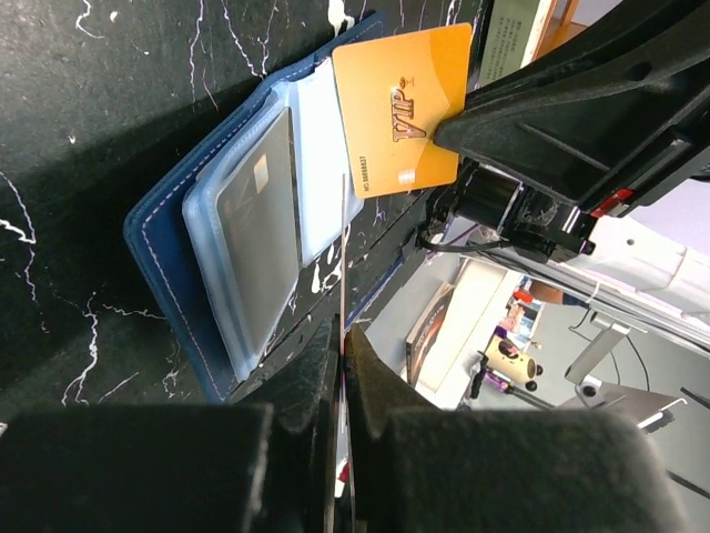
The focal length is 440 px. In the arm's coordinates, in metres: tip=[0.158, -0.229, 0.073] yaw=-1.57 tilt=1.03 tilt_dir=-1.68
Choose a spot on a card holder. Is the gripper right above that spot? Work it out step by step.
Card holder: pixel (156, 235)
Going straight down, the gripper lands at: (264, 282)
Offset right in the image ≈ -0.024 m
Offset up in the image ≈ 0.048 m
Image right, in the arm's axes = (cos(yaw), sin(yaw)) = (cos(-1.57), sin(-1.57)) = (0.001, -1.000)
Image up, in the arm's axes = (-sin(yaw), cos(yaw)) = (1.000, 0.001)
Move = offset right × image right + offset up × image up = -0.024 × (0.001, -1.000) + 0.048 × (1.000, 0.001) = (0.048, 0.024) m
Goal = tip + move = (0.158, -0.229) + (0.048, 0.024) = (0.206, -0.205) m
Length of the move = √(0.048² + 0.024²) = 0.054 m
Lined up (within 0.02 m)? 0.054 ≥ 0.02, so no
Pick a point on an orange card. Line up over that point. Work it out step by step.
Orange card: pixel (403, 82)
Going straight down, the gripper lands at: (264, 282)
Offset right in the image ≈ 0.094 m
Offset up in the image ≈ 0.031 m
Image right, in the arm's axes = (cos(yaw), sin(yaw)) = (cos(-1.57), sin(-1.57)) = (0.001, -1.000)
Image up, in the arm's axes = (-sin(yaw), cos(yaw)) = (1.000, 0.001)
Move = offset right × image right + offset up × image up = 0.094 × (0.001, -1.000) + 0.031 × (1.000, 0.001) = (0.031, -0.094) m
Goal = tip + move = (0.158, -0.229) + (0.031, -0.094) = (0.189, -0.323) m
Length of the move = √(0.031² + (-0.094)²) = 0.099 m
Lined up before the move (within 0.02 m)? 0.099 ≥ 0.02, so no
